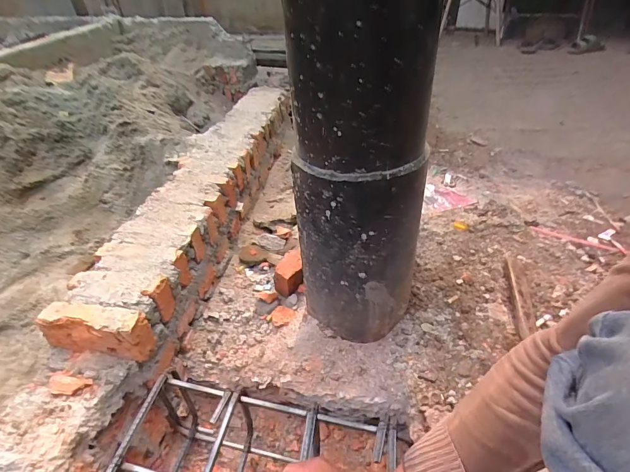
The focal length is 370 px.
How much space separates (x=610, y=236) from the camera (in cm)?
86.9

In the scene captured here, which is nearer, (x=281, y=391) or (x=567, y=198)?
(x=281, y=391)

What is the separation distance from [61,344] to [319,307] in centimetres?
41.1

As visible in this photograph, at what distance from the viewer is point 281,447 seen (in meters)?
0.673

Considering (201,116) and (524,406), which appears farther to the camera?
(201,116)

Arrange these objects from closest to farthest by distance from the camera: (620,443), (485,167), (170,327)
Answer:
1. (620,443)
2. (170,327)
3. (485,167)

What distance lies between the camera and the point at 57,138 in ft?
3.844

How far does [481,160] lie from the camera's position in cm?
123.1

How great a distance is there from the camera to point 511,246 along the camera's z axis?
84.4 centimetres

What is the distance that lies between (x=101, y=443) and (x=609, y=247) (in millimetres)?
1053

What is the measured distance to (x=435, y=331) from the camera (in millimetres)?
672

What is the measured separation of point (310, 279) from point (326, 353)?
14.3 centimetres

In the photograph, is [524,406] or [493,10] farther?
[493,10]

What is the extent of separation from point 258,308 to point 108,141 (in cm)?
76.6

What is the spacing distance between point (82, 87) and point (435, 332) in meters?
1.402

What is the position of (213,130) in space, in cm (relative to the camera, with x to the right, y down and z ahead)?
(-28.9, -30.0, 105.5)

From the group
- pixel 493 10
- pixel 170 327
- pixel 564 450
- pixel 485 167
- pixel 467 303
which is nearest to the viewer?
pixel 564 450

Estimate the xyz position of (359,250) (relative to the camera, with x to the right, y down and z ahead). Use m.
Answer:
(0.065, 0.021, 0.539)

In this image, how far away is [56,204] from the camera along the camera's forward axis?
105.5 centimetres

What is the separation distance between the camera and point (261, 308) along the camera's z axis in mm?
775

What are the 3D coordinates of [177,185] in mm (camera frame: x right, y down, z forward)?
(-313, -115, 838)

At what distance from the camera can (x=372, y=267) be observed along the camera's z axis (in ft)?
1.852

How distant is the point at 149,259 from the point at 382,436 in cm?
46.6
